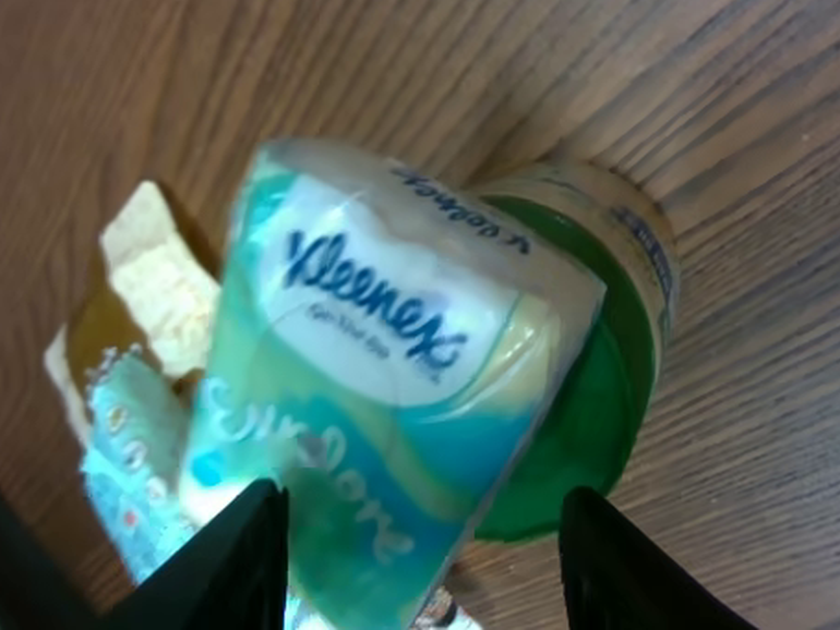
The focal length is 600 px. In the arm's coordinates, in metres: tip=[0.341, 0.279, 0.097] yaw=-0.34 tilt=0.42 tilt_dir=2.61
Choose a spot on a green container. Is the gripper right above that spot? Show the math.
Green container: at (595, 409)
Spot straight below the gripper: (438, 514)
Error right in the picture ≈ 0.020 m
Error up in the picture ≈ 0.012 m
Picture right, in the arm's axes = (cos(yaw), sin(yaw)) = (cos(-0.34), sin(-0.34)) = (0.943, -0.333)
Picture up, in the arm's axes = (-sin(yaw), cos(yaw)) = (0.333, 0.943)
Move = error right × picture right + error up × picture up = 0.020 × (0.943, -0.333) + 0.012 × (0.333, 0.943) = (0.023, 0.005) m
Target = tip + move = (0.341, 0.279) + (0.023, 0.005) = (0.364, 0.284) m
Distance to move = √(0.023² + 0.005²) = 0.024 m
Lined up (within 0.02 m)? 0.024 ≥ 0.02, so no
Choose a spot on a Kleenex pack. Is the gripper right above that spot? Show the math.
Kleenex pack: at (381, 364)
Spot straight below the gripper: (438, 514)
Error right in the picture ≈ -0.006 m
Error up in the picture ≈ 0.028 m
Picture right, in the arm's axes = (cos(yaw), sin(yaw)) = (cos(-0.34), sin(-0.34)) = (0.943, -0.333)
Picture up, in the arm's axes = (-sin(yaw), cos(yaw)) = (0.333, 0.943)
Move = error right × picture right + error up × picture up = -0.006 × (0.943, -0.333) + 0.028 × (0.333, 0.943) = (0.004, 0.028) m
Target = tip + move = (0.341, 0.279) + (0.004, 0.028) = (0.345, 0.307) m
Distance to move = √(0.004² + 0.028²) = 0.028 m
Lined up (within 0.02 m)? 0.028 ≥ 0.02, so no
